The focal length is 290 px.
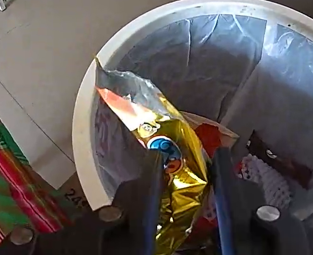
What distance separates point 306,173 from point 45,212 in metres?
0.248

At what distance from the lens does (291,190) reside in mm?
296

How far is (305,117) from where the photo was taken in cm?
27.5

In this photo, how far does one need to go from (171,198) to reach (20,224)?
109 mm

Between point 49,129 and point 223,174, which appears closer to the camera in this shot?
point 223,174

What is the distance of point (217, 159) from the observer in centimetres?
11.0

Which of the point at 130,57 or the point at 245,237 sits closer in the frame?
the point at 245,237

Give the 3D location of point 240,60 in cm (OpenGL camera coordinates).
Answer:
(8.7, 6.7, -28.9)

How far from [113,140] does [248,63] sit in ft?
0.519

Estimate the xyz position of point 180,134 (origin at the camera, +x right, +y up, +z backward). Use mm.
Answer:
(10, -3, -120)

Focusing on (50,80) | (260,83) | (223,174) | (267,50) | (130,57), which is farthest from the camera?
(50,80)

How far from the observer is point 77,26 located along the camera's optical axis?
2.917ft

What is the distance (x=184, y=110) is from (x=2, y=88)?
650mm

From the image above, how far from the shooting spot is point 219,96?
34.2 cm

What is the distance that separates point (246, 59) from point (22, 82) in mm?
701

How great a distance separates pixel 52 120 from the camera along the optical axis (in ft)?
2.414

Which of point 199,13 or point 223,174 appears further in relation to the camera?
point 199,13

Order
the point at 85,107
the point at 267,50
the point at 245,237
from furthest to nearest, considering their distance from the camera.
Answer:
1. the point at 267,50
2. the point at 85,107
3. the point at 245,237

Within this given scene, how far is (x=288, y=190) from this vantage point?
29.7 centimetres

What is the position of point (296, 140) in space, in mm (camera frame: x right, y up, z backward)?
(148, -18, -290)

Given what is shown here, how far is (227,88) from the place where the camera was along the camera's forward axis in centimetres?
32.9

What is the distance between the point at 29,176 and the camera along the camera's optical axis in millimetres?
231

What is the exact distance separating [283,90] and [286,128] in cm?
4.5
